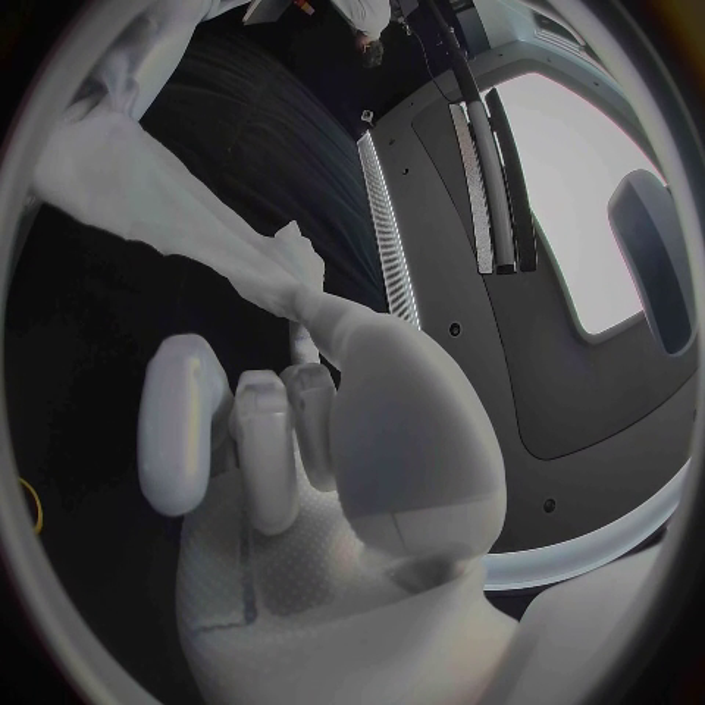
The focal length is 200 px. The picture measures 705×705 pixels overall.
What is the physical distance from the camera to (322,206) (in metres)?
1.166

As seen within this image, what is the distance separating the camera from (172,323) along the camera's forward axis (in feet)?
1.366

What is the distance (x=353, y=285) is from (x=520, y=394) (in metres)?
1.170

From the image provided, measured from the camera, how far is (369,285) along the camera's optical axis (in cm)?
146.1

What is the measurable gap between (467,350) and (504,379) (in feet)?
0.914

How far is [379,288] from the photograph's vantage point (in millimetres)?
1596

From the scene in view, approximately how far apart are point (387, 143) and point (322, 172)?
127.5cm

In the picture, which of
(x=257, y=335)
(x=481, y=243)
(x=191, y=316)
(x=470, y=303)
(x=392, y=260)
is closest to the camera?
(x=481, y=243)

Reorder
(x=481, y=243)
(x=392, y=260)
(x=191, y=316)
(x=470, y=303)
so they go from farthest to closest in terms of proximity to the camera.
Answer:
1. (x=392, y=260)
2. (x=470, y=303)
3. (x=191, y=316)
4. (x=481, y=243)

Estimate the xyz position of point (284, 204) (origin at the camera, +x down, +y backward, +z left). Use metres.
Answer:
(-0.606, -0.877, 0.322)

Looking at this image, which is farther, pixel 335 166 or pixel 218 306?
pixel 335 166

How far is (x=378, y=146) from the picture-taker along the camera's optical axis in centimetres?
195.7

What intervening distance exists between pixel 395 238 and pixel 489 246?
1.454 m

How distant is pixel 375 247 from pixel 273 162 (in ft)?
3.579

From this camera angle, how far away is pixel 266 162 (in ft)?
2.678

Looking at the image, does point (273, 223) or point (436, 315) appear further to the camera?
point (436, 315)

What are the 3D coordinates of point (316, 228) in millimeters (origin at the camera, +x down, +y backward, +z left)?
(-583, -1064, 179)

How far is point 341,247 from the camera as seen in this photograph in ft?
4.101

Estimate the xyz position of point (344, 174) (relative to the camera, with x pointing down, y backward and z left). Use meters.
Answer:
(-1.357, -1.589, 0.025)

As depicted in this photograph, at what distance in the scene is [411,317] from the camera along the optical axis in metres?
1.448

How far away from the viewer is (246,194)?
0.691m

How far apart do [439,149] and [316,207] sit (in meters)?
1.355

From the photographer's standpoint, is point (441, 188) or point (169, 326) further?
point (441, 188)
